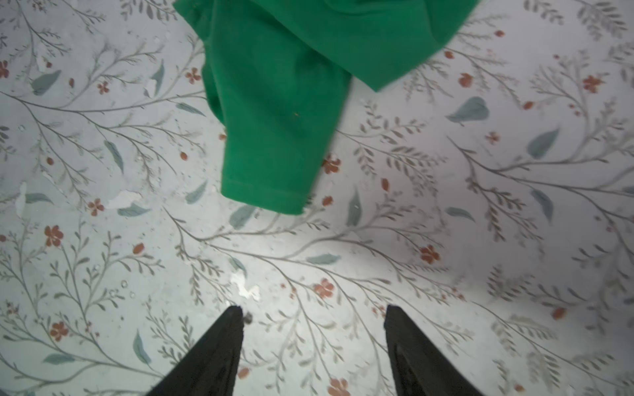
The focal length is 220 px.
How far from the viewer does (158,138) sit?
0.198 m

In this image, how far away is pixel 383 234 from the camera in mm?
180

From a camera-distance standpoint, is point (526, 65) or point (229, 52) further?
point (526, 65)

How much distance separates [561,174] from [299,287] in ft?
0.736

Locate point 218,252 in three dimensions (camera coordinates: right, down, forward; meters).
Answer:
(-0.082, 0.047, 0.188)

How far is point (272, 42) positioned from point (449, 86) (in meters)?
0.147

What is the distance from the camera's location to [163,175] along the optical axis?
19.5 centimetres

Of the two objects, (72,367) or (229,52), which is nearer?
(229,52)

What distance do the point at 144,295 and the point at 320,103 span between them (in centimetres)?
21.2

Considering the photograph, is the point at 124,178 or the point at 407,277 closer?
the point at 407,277

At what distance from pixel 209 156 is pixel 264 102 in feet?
0.229

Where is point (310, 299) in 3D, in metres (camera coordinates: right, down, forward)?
(-0.004, 0.081, 0.180)

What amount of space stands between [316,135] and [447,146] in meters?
0.107

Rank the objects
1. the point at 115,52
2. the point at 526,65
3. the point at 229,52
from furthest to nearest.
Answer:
the point at 115,52
the point at 526,65
the point at 229,52

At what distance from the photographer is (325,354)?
176mm

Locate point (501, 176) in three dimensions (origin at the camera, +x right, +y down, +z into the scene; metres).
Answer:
(0.149, -0.012, 0.177)

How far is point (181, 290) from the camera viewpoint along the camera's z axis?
7.37 inches

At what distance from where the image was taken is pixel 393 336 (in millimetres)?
87

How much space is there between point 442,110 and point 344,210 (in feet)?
0.369

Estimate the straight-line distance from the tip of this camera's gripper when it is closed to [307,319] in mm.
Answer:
97

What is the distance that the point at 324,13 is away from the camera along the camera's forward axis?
16.2cm

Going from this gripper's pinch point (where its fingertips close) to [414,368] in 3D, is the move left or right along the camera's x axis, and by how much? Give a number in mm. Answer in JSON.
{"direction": "right", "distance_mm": 32}

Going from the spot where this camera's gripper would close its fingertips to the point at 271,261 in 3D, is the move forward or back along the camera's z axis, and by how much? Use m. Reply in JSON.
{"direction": "forward", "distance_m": 0.090}

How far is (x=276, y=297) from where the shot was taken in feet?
0.597

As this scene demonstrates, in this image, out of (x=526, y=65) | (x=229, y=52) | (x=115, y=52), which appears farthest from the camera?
(x=115, y=52)

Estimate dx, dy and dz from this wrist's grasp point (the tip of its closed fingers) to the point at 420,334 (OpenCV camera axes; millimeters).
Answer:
(37, -5, -19)

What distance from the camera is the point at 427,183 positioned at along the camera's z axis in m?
0.180
